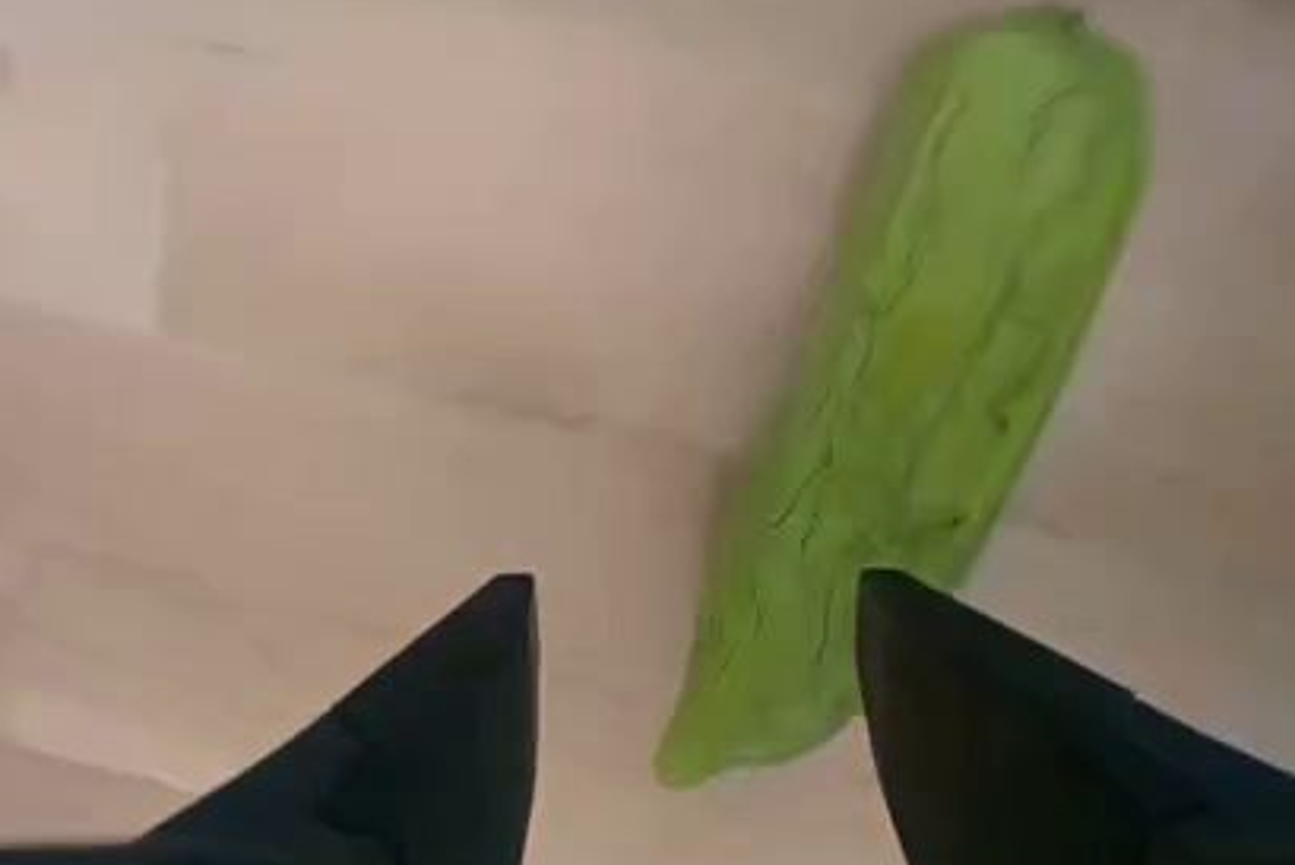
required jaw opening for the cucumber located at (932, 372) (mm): 36
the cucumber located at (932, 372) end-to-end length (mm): 119
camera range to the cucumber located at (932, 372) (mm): 145
